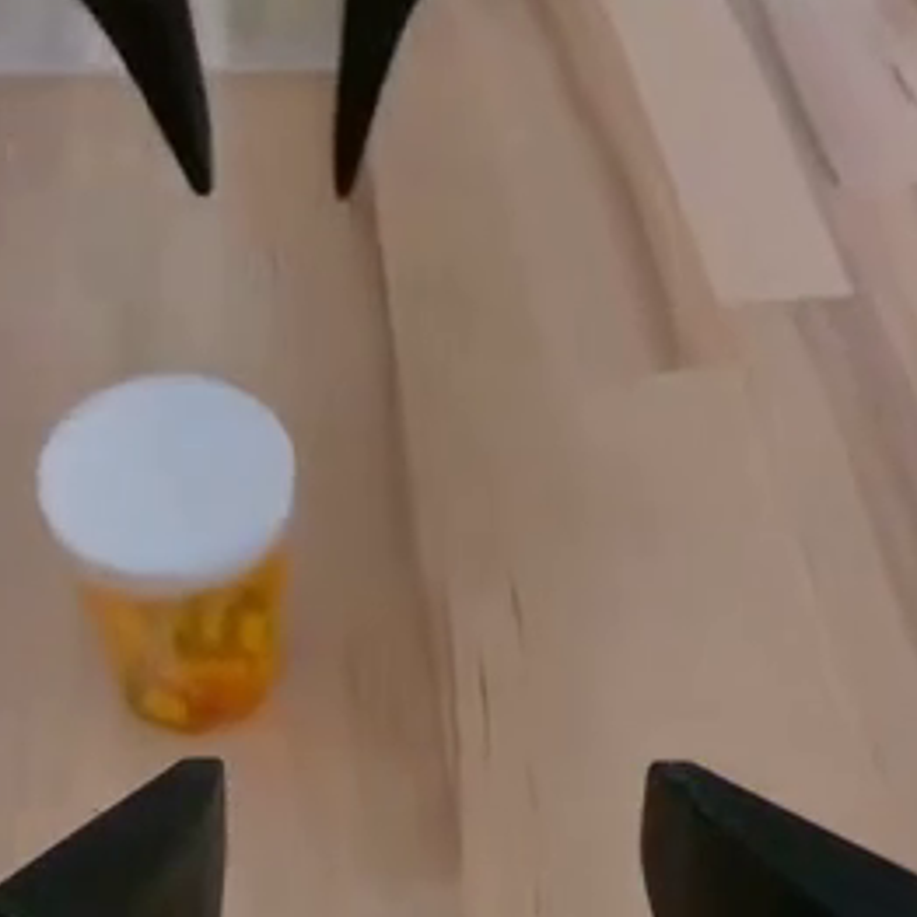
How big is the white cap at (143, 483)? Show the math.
Physical size: about 4.4 cm
Opposite edges: (40, 483), (292, 483)
Size in pixels = 292 - 40 = 252 px
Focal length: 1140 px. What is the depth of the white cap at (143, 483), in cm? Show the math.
Depth = focal length * physical size / size in pixels = 1140 * 4.4 / 252 = 19.9 cm
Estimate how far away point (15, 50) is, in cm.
37.5
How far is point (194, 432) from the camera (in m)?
0.205
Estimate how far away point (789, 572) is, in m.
0.272
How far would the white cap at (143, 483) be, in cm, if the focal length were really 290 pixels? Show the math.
Depth = focal length * physical size / size in pixels = 290 * 4.4 / 252 = 5.1 cm
